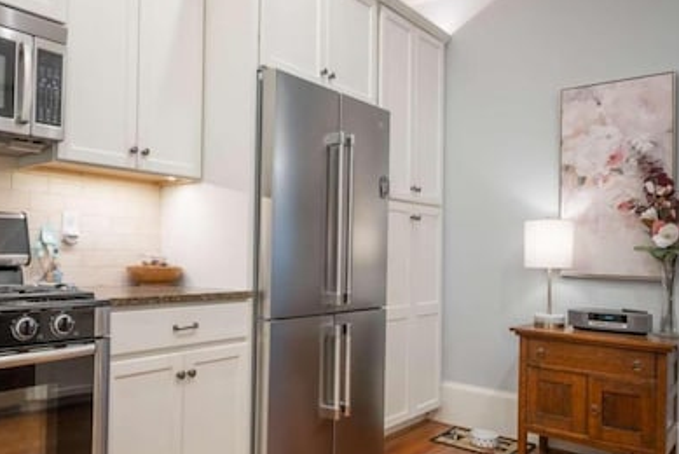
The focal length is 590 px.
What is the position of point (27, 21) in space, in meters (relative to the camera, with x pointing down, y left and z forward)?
(-0.71, 1.08, 1.94)

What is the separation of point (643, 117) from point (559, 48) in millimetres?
658

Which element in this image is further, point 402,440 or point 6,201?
point 402,440

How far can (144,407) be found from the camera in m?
2.03

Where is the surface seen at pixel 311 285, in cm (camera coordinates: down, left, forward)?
(27, 13, 268)

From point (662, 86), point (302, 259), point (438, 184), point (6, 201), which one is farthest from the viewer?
point (438, 184)

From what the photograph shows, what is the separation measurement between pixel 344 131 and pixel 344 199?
336mm

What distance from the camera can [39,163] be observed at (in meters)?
2.11

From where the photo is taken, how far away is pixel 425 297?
12.5 feet

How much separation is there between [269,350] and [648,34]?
2.68m

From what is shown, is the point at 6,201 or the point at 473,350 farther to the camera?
the point at 473,350

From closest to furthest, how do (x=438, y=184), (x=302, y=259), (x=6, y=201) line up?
(x=6, y=201), (x=302, y=259), (x=438, y=184)

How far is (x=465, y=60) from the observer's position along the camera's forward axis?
405 centimetres

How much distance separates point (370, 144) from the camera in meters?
3.08

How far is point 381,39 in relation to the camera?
341 cm

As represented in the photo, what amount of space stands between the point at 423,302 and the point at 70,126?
2.41 m

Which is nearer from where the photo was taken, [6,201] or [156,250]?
[6,201]

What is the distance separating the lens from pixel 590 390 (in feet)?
10.0

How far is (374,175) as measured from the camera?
122 inches

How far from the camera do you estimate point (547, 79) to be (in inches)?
147

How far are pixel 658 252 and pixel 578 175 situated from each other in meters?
0.61

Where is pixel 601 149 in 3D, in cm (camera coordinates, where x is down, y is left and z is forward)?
(-43, -144, 349)

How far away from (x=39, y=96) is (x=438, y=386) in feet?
9.85
